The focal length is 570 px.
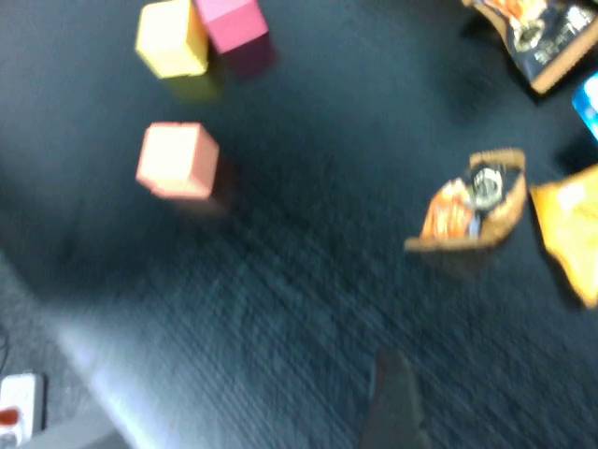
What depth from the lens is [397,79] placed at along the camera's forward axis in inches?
14.45

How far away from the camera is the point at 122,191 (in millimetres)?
401

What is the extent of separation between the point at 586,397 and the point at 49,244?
35.3 centimetres

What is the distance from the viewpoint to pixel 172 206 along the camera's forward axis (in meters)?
0.39

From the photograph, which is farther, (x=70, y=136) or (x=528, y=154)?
(x=70, y=136)

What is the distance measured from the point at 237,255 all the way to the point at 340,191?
79 millimetres

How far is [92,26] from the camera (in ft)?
1.49

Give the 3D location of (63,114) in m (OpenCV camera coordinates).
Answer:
(-0.178, -0.093, 0.434)

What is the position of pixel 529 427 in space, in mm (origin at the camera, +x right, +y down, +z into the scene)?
(123, 101, 304)

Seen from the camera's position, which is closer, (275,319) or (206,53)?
(275,319)

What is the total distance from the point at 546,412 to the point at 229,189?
23.1 cm

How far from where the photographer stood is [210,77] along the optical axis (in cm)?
41.0

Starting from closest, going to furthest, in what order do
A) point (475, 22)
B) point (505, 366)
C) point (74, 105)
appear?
point (505, 366), point (475, 22), point (74, 105)

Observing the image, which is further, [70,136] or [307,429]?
[70,136]

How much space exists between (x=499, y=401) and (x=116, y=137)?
12.14 inches

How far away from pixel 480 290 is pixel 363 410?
0.317ft

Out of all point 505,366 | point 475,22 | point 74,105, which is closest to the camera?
point 505,366

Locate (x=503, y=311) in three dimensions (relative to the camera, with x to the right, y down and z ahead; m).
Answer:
(0.117, 0.042, 0.323)

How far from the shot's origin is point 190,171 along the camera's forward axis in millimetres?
355

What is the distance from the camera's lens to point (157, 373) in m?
0.36

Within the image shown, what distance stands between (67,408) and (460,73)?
124.3 cm

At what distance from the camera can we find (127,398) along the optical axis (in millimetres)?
359

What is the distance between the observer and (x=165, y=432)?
348 mm
